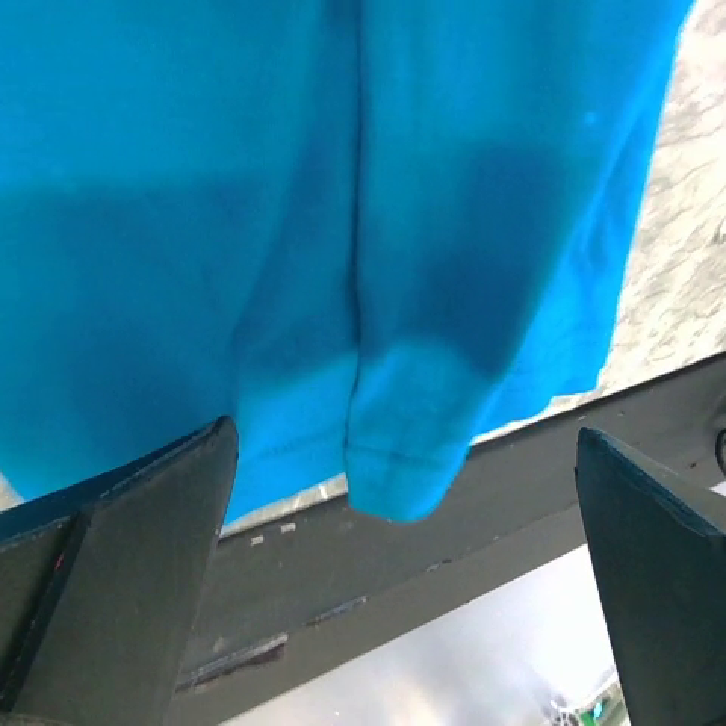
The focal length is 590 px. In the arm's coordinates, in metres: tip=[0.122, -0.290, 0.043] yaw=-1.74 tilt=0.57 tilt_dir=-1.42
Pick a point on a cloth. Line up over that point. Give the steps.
Cloth: at (330, 223)
Where the gripper would land: (355, 372)
Error right in the picture ≈ -0.002 m
Error up in the picture ≈ 0.045 m
Picture right, in the arm's axes = (cos(yaw), sin(yaw)) = (cos(-1.74), sin(-1.74)) = (-0.168, -0.986)
Picture up, in the arm's axes = (-sin(yaw), cos(yaw)) = (0.986, -0.168)
Move = error right × picture right + error up × picture up = -0.002 × (-0.168, -0.986) + 0.045 × (0.986, -0.168) = (0.045, -0.006) m
Target = tip + move = (0.122, -0.290) + (0.045, -0.006) = (0.167, -0.296) m
Length of the move = √(0.045² + (-0.006)²) = 0.045 m
Lined up before moving (within 0.02 m)? 0.045 ≥ 0.02, so no
